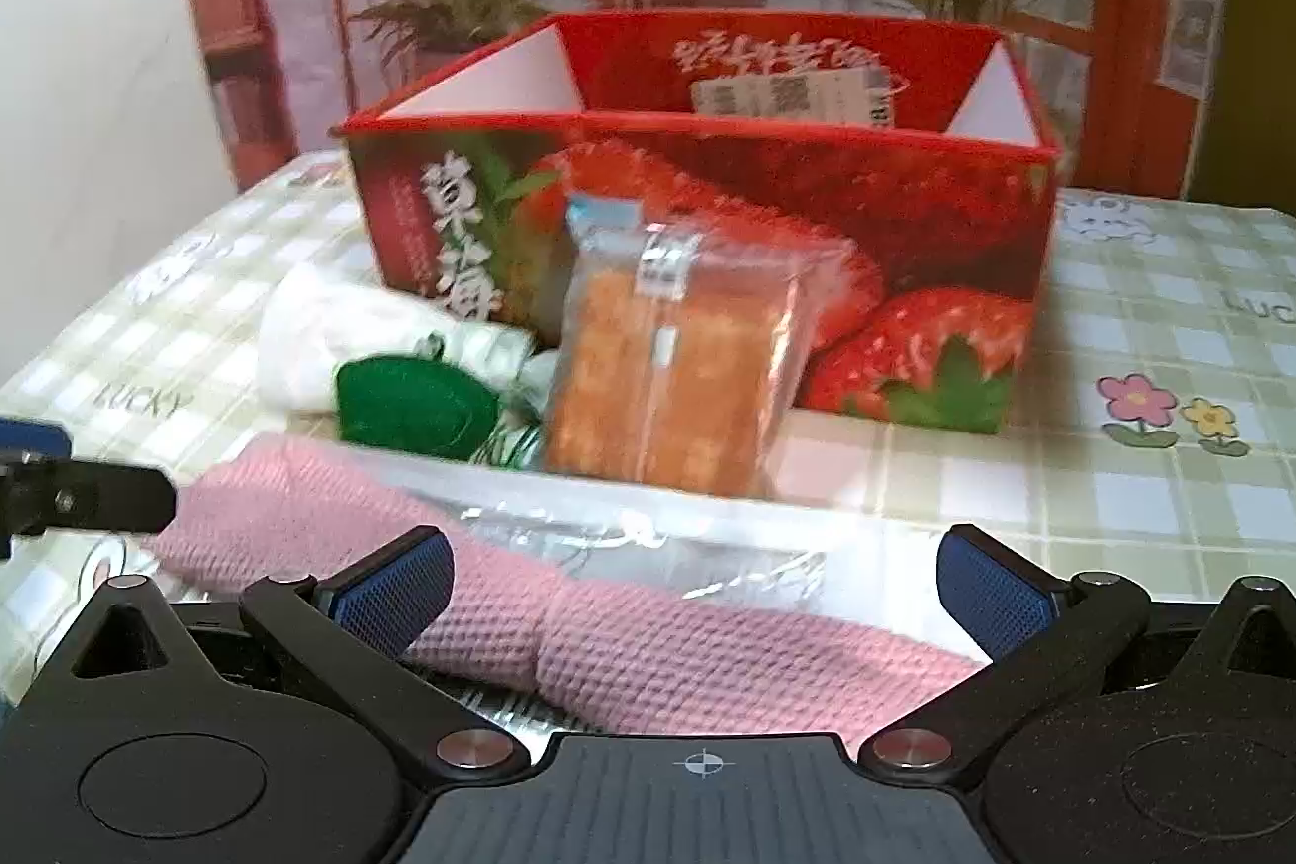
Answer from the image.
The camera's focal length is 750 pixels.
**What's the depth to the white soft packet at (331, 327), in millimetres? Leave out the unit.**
318

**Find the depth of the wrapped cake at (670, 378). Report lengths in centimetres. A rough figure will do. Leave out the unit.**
26

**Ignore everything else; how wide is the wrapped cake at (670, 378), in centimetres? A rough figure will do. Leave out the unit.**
9

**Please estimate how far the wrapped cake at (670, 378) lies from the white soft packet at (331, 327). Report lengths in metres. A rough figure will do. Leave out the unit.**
0.17

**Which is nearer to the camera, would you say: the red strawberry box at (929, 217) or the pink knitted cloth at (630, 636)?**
pink knitted cloth

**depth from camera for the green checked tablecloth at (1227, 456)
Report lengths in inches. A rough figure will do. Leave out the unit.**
11

